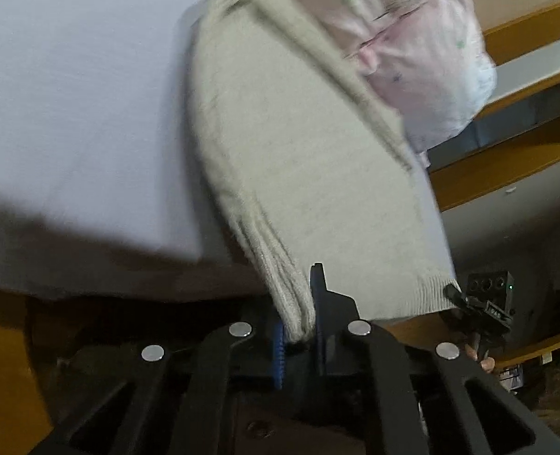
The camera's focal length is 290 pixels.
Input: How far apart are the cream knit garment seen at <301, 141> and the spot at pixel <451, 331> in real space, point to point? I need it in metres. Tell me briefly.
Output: ~0.366 m
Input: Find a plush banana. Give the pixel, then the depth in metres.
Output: This photo doesn't show any plush banana.
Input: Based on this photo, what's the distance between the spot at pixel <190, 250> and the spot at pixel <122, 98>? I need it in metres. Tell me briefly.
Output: Straight line: 0.077 m.
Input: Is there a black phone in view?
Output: nope
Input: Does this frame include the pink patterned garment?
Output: yep
